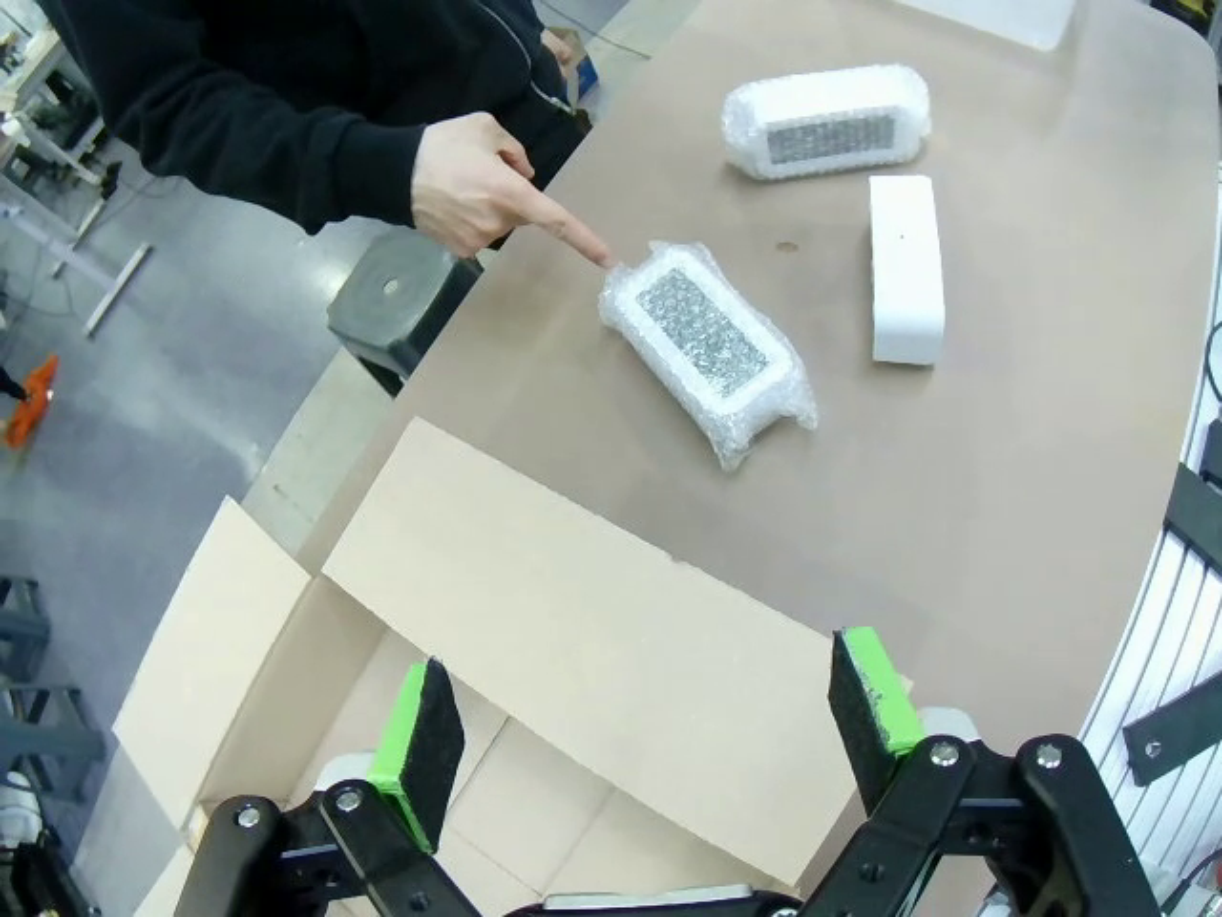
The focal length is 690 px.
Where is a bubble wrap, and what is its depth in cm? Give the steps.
Position in the image: (715, 352)
Endpoints: (667, 387), (757, 313)
Size in pixels = √((757 - 667)² + (387 - 313)²) = 117 px
Physical size ≈ 8.1 cm
Depth = focal length · physical size / size in pixels = 690 · 8.1 / 117 = 47.8 cm
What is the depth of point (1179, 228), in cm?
43.2
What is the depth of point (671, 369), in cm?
46.6
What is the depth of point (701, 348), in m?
0.47
